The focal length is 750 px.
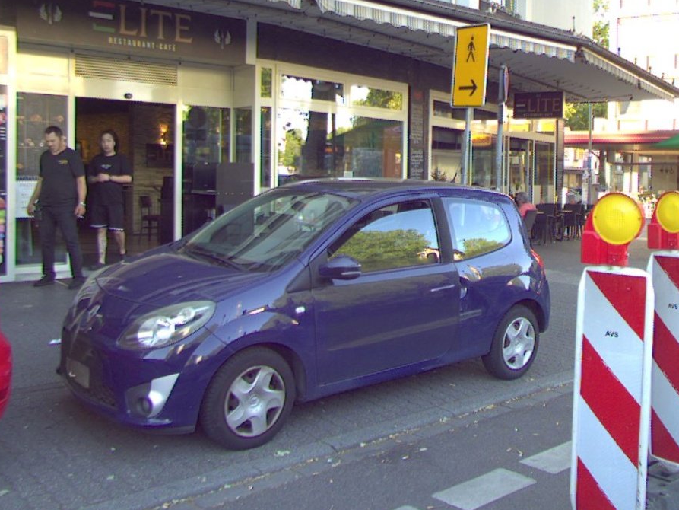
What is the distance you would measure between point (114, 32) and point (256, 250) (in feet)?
19.2

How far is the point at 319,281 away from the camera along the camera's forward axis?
15.2ft

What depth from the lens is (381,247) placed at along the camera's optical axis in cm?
666

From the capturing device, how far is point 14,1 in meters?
8.88

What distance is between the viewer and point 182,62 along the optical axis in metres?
10.9

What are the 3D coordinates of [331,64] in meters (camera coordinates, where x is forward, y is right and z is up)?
(11.87, -0.11, 2.91)

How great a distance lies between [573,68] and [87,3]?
10065 mm

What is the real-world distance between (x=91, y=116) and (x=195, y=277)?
625 inches

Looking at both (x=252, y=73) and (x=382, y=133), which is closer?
(x=252, y=73)

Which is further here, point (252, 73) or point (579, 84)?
point (579, 84)

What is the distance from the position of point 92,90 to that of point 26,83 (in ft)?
2.66

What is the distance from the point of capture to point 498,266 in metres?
5.54

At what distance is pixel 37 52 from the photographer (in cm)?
980

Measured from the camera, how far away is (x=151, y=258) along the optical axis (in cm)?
501

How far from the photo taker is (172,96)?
35.7 feet

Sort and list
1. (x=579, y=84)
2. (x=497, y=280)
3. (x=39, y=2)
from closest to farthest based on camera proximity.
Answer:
(x=497, y=280) < (x=39, y=2) < (x=579, y=84)

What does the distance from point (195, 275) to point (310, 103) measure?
293 inches

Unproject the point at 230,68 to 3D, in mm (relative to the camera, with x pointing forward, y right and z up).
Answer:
(11344, -1623, 2694)

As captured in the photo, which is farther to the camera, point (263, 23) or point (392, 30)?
point (392, 30)

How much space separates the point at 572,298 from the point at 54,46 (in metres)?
7.24

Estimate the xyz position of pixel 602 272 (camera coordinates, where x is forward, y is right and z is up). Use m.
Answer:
(11.33, 4.04, -0.26)

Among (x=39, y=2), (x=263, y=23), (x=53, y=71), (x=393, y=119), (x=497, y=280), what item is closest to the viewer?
(x=497, y=280)

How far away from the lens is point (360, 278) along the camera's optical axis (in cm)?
482
